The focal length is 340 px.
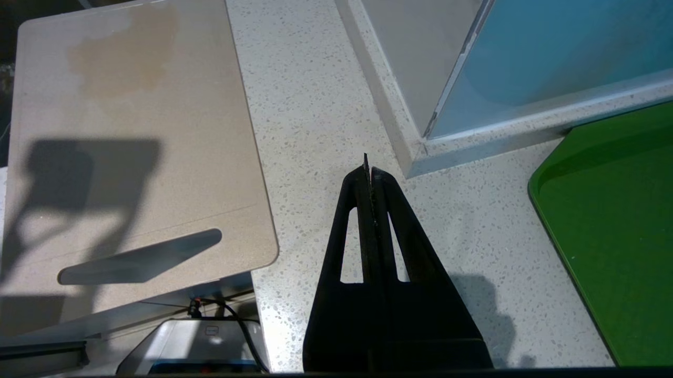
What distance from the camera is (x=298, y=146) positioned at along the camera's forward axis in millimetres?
340

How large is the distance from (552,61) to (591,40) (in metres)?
0.026

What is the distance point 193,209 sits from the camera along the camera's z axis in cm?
31.5

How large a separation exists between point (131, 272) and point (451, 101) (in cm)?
31.2

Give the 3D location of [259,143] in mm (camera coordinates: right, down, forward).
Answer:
(-80, -47, 338)

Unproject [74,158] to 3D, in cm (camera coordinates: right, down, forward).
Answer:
(-26.0, -3.2, 32.7)

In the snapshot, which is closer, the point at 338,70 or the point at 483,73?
the point at 483,73

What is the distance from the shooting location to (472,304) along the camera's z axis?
290 millimetres

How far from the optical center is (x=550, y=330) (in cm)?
28.3

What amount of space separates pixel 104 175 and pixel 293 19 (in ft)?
0.856

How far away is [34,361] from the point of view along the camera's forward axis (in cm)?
81.6

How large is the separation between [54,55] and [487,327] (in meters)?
0.513

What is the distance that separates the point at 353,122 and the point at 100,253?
10.59 inches

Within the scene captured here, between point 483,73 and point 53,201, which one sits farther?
point 53,201

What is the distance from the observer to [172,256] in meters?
0.302

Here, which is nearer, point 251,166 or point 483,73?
point 483,73

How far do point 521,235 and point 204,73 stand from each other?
0.356m

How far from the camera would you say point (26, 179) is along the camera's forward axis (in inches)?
12.58

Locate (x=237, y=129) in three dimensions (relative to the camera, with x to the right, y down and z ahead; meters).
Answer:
(-0.103, -0.062, 0.339)

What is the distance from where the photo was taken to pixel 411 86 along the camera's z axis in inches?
11.82

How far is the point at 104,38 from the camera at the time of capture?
14.44 inches
